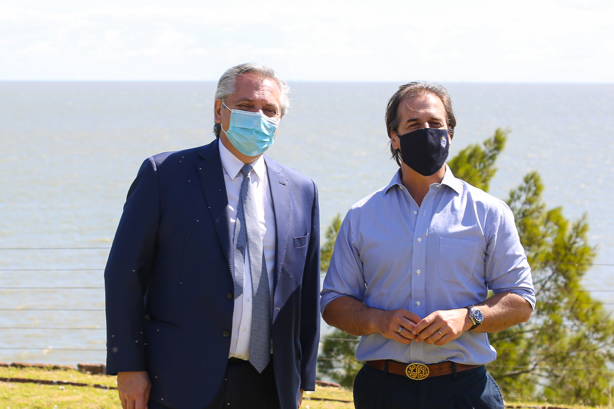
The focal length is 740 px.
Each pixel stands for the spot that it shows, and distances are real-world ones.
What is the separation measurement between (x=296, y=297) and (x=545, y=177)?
37150 millimetres

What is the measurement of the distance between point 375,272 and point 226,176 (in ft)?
2.39

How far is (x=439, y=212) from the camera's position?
2.92 metres

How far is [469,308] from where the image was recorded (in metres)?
2.79

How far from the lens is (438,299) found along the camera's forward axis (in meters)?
2.85

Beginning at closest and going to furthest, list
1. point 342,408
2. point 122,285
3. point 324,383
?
point 122,285 < point 342,408 < point 324,383

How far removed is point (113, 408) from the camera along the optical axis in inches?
221

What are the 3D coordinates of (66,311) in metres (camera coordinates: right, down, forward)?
(-5.01, 2.23, 15.56)

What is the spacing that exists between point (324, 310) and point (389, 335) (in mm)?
345

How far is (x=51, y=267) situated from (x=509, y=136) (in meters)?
47.3

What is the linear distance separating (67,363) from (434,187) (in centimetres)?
1134

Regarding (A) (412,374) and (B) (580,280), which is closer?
(A) (412,374)

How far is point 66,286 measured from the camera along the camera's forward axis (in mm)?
15709

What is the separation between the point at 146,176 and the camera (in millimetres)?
2899

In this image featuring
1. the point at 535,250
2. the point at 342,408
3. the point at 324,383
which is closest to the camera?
the point at 342,408

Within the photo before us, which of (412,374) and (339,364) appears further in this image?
(339,364)

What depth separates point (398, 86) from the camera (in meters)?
3.03

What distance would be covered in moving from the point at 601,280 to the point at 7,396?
50.9ft

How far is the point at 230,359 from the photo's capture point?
295 centimetres

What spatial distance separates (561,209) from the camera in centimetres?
894

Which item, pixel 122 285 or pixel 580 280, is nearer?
pixel 122 285

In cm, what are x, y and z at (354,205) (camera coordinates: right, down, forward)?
(19, 0, 298)

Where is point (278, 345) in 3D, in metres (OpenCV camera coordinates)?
(-0.11, 0.56, 2.96)
